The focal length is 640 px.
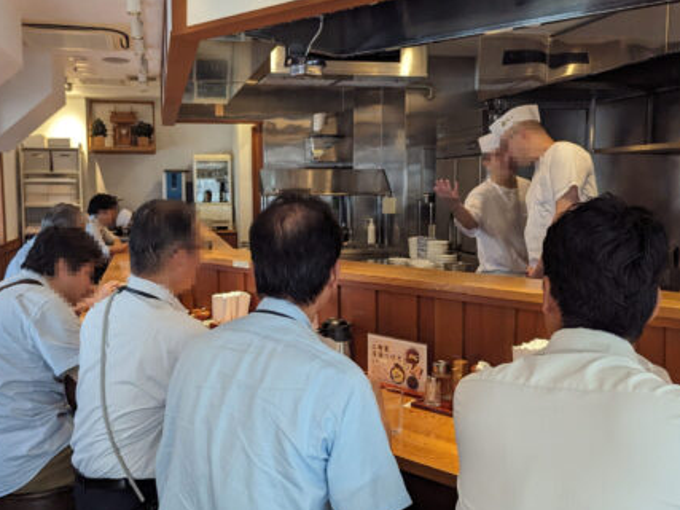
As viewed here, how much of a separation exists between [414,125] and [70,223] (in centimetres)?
344

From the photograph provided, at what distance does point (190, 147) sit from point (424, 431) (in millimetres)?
9061

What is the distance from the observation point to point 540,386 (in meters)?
1.02

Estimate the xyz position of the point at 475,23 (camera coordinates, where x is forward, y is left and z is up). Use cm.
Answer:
(245, -51, 88)

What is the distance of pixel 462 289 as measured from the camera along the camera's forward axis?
223 centimetres

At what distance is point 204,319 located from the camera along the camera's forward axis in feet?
10.8

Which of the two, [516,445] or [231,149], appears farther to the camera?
[231,149]

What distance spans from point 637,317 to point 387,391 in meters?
1.29

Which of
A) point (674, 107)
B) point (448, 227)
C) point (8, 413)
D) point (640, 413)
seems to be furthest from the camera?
point (448, 227)

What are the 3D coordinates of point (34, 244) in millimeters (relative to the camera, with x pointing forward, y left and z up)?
(2607, 1275, 43)

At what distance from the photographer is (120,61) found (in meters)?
7.02

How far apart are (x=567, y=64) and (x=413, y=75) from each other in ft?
3.61

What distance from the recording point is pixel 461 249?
5.59 metres

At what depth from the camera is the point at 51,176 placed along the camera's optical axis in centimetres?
894

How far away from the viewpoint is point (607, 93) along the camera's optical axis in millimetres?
4494

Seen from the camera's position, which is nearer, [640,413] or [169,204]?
[640,413]

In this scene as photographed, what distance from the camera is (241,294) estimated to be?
3121mm

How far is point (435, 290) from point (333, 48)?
1273 mm

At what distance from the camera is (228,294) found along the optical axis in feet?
10.3

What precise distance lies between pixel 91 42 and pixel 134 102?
3.85m

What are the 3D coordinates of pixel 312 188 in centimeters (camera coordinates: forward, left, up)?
(736, 32, 76)

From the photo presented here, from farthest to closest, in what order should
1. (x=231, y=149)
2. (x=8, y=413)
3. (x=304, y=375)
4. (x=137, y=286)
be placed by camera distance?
(x=231, y=149), (x=8, y=413), (x=137, y=286), (x=304, y=375)

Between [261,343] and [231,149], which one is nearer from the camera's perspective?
[261,343]
